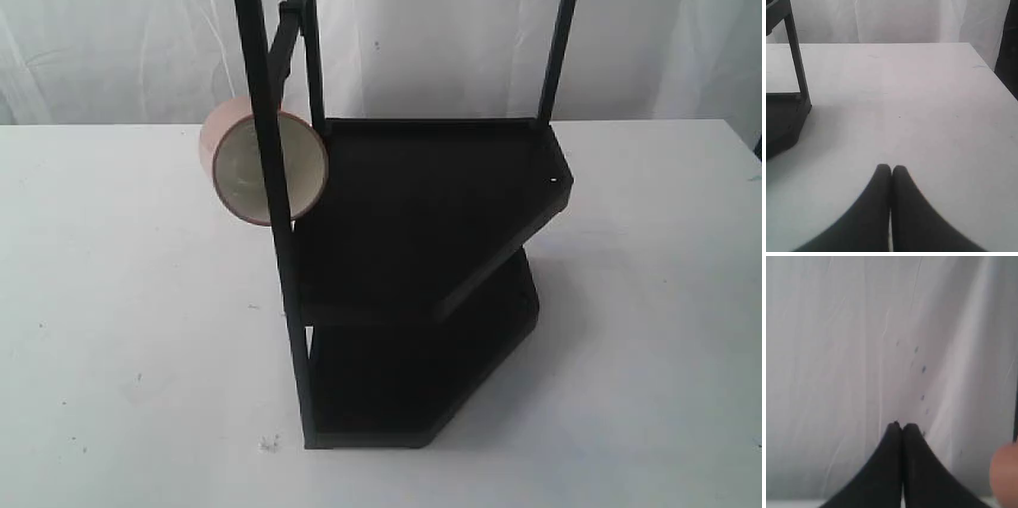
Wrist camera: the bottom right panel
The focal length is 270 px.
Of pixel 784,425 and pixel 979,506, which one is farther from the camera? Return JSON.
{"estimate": "pixel 784,425"}
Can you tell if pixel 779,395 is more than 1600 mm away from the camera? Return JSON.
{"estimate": false}
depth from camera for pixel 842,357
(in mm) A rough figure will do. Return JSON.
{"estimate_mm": 763}
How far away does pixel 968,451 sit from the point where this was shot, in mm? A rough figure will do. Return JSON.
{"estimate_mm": 827}
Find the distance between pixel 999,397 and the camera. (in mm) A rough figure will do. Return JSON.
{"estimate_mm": 806}
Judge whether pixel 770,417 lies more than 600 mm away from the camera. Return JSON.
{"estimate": true}
